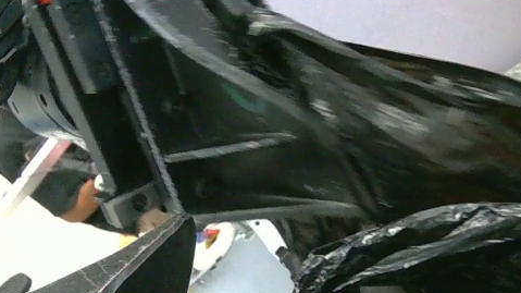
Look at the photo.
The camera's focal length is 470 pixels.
Operator: How far would my fingertips travel in a straight line to get to the trash bag @ [520, 254]?
Robot: 7.5 centimetres.
